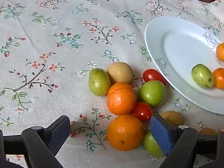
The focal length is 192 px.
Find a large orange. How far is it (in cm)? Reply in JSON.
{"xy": [124, 136], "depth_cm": 15.3}
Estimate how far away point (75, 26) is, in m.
0.267
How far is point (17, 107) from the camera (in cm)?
16.6
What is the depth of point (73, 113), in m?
0.180
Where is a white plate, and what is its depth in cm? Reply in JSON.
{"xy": [177, 44], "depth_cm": 29.9}
